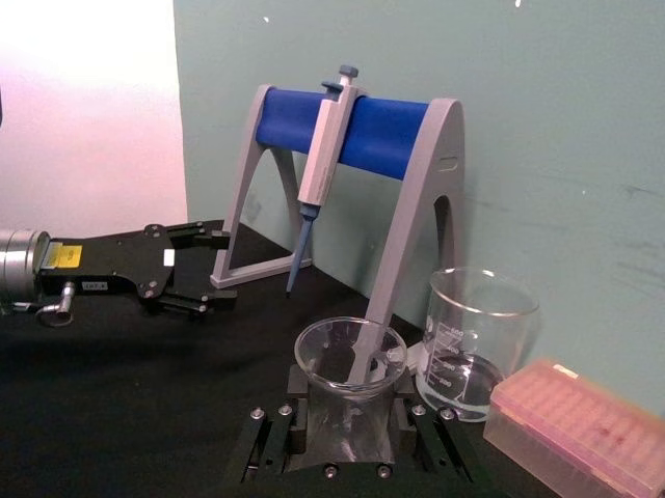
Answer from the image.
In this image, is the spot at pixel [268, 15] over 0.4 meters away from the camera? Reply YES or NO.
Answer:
YES
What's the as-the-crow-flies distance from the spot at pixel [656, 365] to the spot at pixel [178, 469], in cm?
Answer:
about 38.6 centimeters
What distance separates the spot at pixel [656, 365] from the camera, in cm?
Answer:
about 32.8 centimeters
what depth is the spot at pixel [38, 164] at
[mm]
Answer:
about 878 millimeters
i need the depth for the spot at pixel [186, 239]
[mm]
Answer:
about 385 millimeters
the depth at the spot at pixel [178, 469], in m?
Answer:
about 0.305 meters
